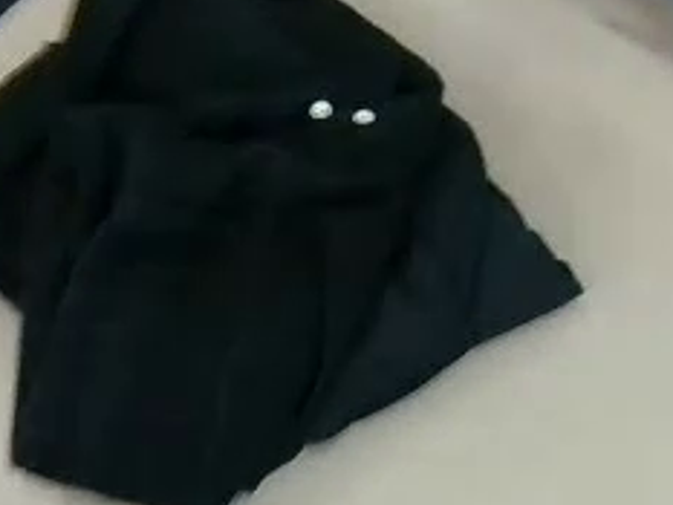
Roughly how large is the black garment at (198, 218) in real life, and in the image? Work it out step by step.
True size ≈ 22.7 cm
Opposite edges: (73, 21), (334, 430)
Apparent size = sqrt((334 - 73)^2 + (430 - 21)^2) = 485 px
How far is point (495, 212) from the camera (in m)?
0.470
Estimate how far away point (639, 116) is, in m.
0.513
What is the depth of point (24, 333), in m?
0.483
